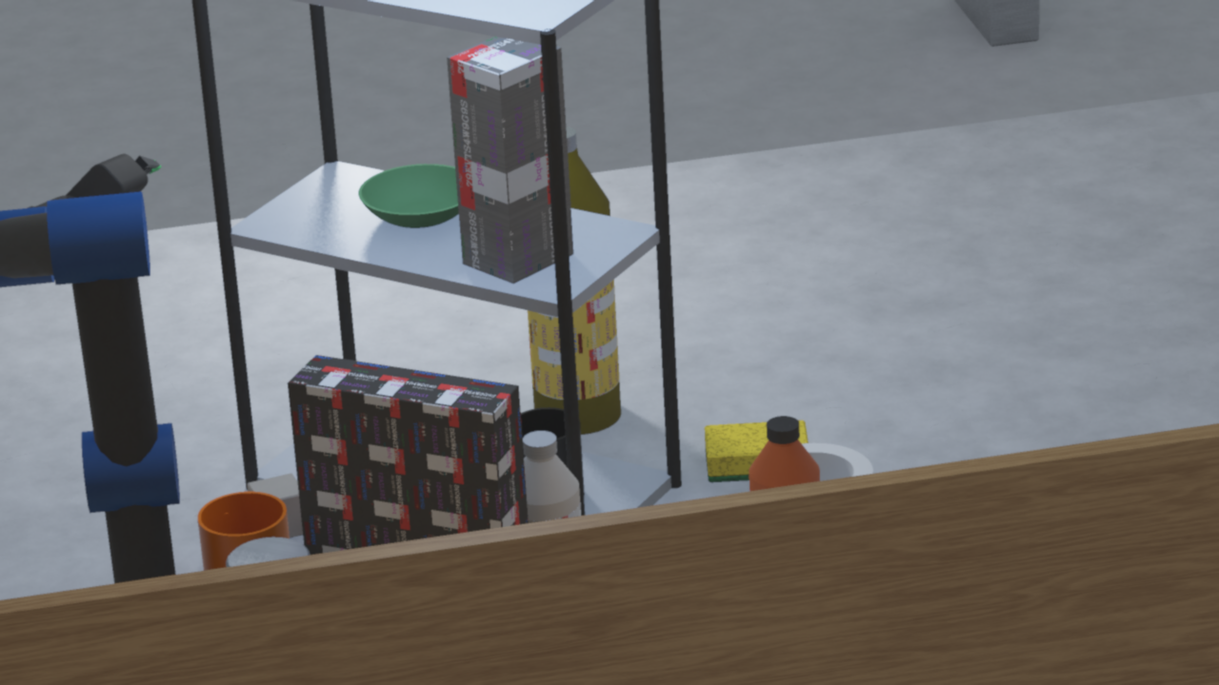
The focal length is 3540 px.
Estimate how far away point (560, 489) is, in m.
3.188
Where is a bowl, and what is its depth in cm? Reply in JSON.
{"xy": [412, 195], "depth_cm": 338.2}
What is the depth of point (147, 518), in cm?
312.7
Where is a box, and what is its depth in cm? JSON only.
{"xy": [504, 158], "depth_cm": 315.7}
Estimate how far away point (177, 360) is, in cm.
372.4
